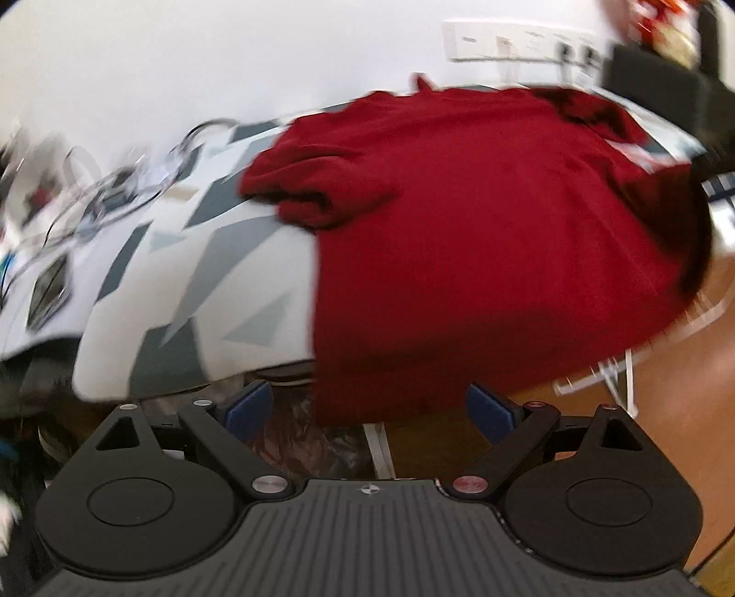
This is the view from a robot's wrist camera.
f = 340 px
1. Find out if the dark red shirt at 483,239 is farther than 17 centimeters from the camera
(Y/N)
Y
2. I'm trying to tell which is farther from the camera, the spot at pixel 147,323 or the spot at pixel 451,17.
The spot at pixel 451,17 is further away.
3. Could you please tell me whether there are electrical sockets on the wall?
Yes, there is a row of white sockets on the wall.
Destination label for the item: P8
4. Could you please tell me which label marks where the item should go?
Label P8
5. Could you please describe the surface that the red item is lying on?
It is lying on a surface with a white and grey geometric pattern.
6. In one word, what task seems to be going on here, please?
Folding
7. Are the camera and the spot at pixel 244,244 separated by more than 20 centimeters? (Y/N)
Y
